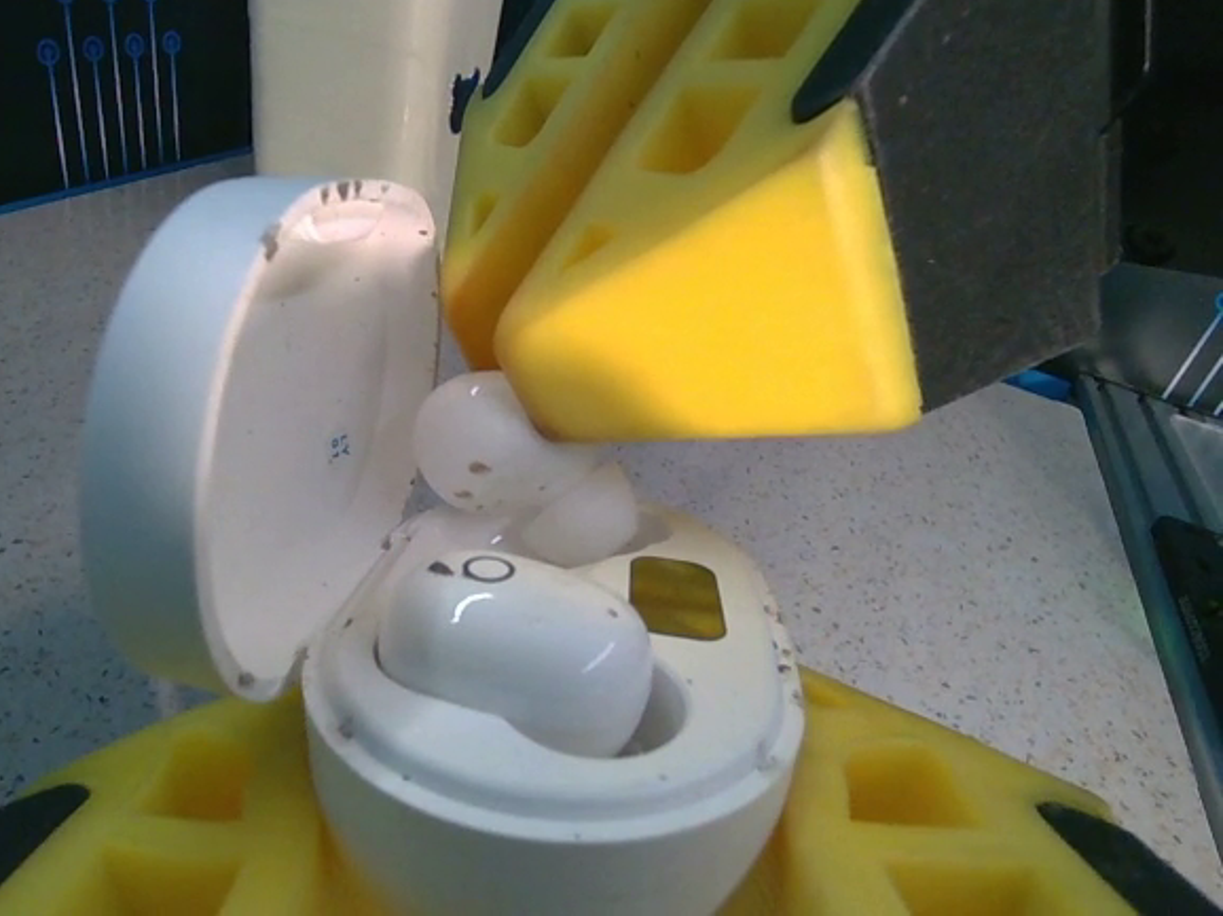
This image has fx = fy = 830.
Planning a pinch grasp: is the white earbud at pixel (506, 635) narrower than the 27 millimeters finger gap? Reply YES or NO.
YES
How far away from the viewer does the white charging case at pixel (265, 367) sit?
55 millimeters
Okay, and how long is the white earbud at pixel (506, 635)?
21 millimeters
